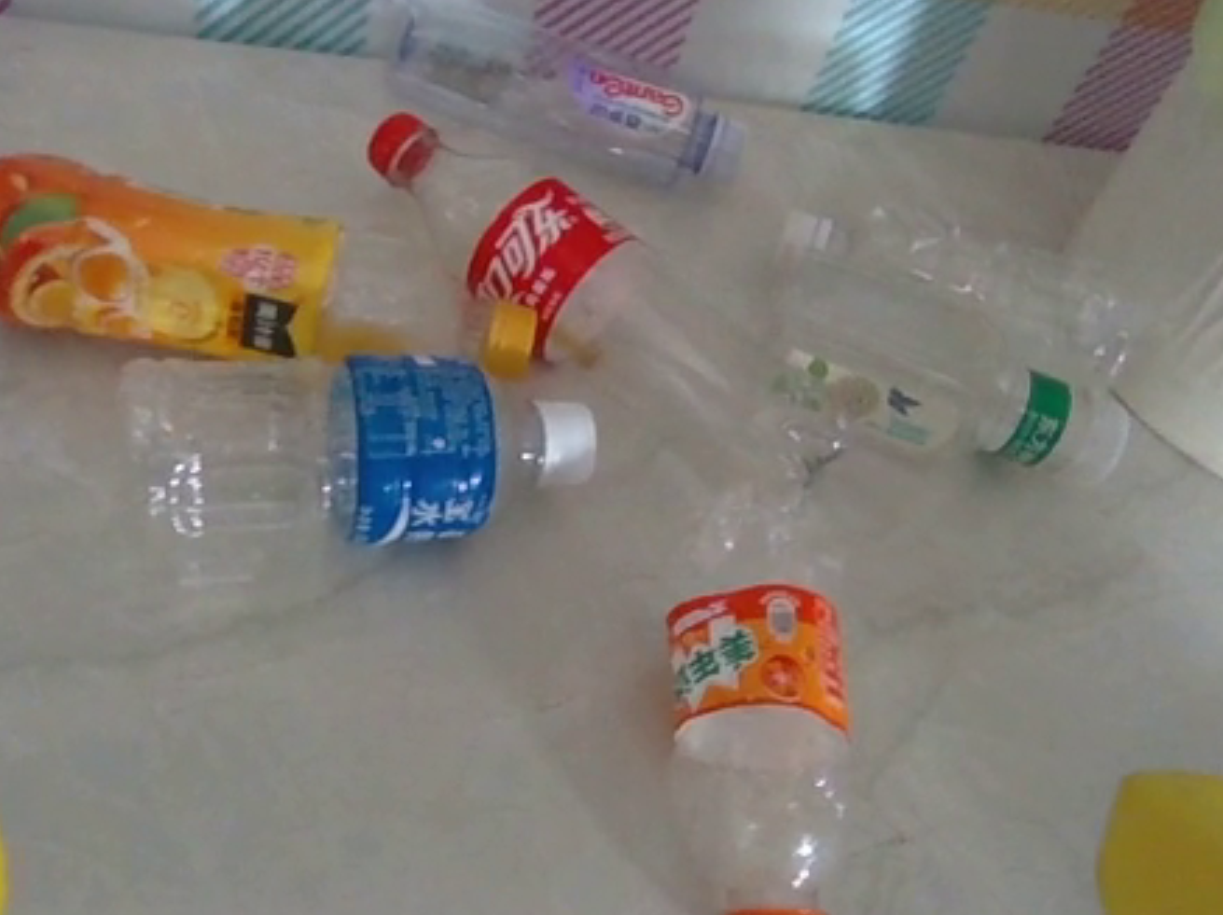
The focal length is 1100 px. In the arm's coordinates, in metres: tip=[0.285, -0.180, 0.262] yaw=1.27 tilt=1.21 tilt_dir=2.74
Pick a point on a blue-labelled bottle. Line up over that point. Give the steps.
Blue-labelled bottle: pixel (376, 451)
Spot straight below the gripper: below the picture
Gap right in the picture ≈ -0.007 m
Gap up in the picture ≈ 0.192 m
Picture right, in the arm's axes = (cos(yaw), sin(yaw)) = (cos(1.27), sin(1.27)) = (0.296, 0.955)
Picture up, in the arm's axes = (-sin(yaw), cos(yaw)) = (-0.955, 0.296)
Move = gap right · picture right + gap up · picture up = -0.007 · (0.296, 0.955) + 0.192 · (-0.955, 0.296) = (-0.185, 0.050) m
Target = tip + move = (0.285, -0.180) + (-0.185, 0.050) = (0.100, -0.130) m
Distance to move = √((-0.185)² + 0.050²) = 0.192 m
Lined up already (within 0.02 m)? 0.192 ≥ 0.02, so no
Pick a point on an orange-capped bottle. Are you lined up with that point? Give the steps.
Orange-capped bottle: pixel (759, 754)
Spot straight below the gripper: below the picture
Gap right in the picture ≈ 0.114 m
Gap up in the picture ≈ 0.109 m
Picture right, in the arm's axes = (cos(yaw), sin(yaw)) = (cos(1.27), sin(1.27)) = (0.296, 0.955)
Picture up, in the arm's axes = (-sin(yaw), cos(yaw)) = (-0.955, 0.296)
Move = gap right · picture right + gap up · picture up = 0.114 · (0.296, 0.955) + 0.109 · (-0.955, 0.296) = (-0.070, 0.141) m
Target = tip + move = (0.285, -0.180) + (-0.070, 0.141) = (0.215, -0.039) m
Distance to move = √((-0.070)² + 0.141²) = 0.157 m
Lined up (within 0.02 m)? 0.157 ≥ 0.02, so no
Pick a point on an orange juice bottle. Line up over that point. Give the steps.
Orange juice bottle: pixel (155, 261)
Spot straight below the gripper: below the picture
Gap right in the picture ≈ -0.092 m
Gap up in the picture ≈ 0.264 m
Picture right, in the arm's axes = (cos(yaw), sin(yaw)) = (cos(1.27), sin(1.27)) = (0.296, 0.955)
Picture up, in the arm's axes = (-sin(yaw), cos(yaw)) = (-0.955, 0.296)
Move = gap right · picture right + gap up · picture up = -0.092 · (0.296, 0.955) + 0.264 · (-0.955, 0.296) = (-0.279, -0.010) m
Target = tip + move = (0.285, -0.180) + (-0.279, -0.010) = (0.006, -0.190) m
Distance to move = √((-0.279)² + (-0.010)²) = 0.279 m
Lined up already (within 0.02 m)? 0.279 ≥ 0.02, so no
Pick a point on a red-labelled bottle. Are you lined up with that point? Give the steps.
Red-labelled bottle: pixel (541, 250)
Spot straight below the gripper: below the picture
Gap right in the picture ≈ 0.046 m
Gap up in the picture ≈ 0.305 m
Picture right, in the arm's axes = (cos(yaw), sin(yaw)) = (cos(1.27), sin(1.27)) = (0.296, 0.955)
Picture up, in the arm's axes = (-sin(yaw), cos(yaw)) = (-0.955, 0.296)
Move = gap right · picture right + gap up · picture up = 0.046 · (0.296, 0.955) + 0.305 · (-0.955, 0.296) = (-0.278, 0.134) m
Target = tip + move = (0.285, -0.180) + (-0.278, 0.134) = (0.007, -0.046) m
Distance to move = √((-0.278)² + 0.134²) = 0.309 m
Lined up (within 0.02 m)? 0.309 ≥ 0.02, so no
